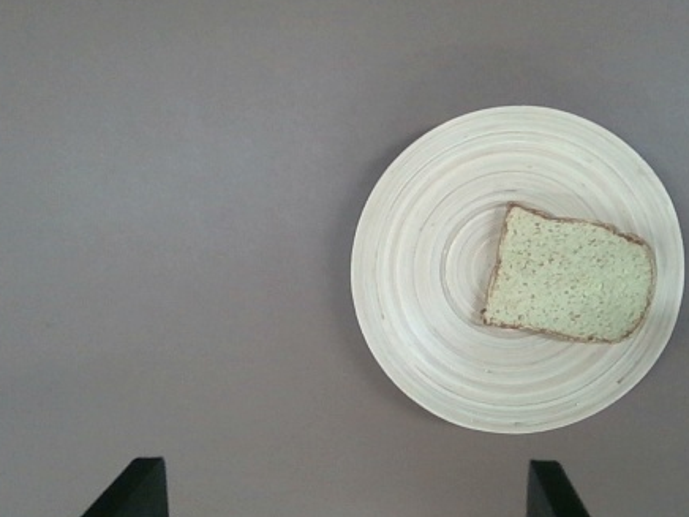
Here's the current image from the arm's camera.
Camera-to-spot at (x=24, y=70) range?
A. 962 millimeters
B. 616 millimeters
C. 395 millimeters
B.
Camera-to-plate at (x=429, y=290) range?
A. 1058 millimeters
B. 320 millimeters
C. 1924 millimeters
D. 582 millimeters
D.
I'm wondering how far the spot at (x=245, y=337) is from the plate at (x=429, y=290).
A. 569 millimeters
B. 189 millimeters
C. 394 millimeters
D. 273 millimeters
B.
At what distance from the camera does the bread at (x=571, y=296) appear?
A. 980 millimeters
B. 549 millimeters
B.
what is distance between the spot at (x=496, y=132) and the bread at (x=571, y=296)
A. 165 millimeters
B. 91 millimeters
A.
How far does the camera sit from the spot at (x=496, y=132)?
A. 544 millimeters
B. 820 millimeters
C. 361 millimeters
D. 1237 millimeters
A.
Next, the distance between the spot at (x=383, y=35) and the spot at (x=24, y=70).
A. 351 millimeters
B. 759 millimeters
A.
